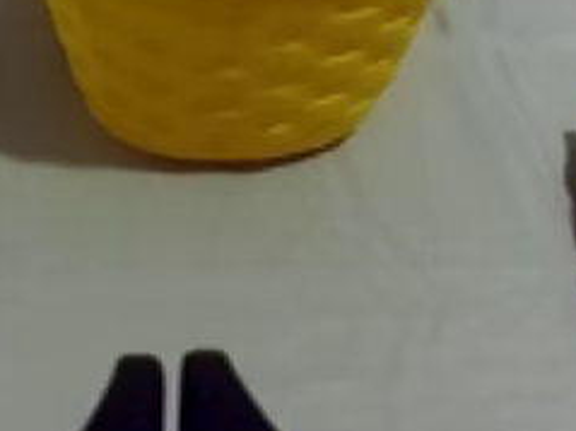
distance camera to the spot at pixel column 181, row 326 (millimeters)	357
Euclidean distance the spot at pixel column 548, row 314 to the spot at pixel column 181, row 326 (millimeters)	157
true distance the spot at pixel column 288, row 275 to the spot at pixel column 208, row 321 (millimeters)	42
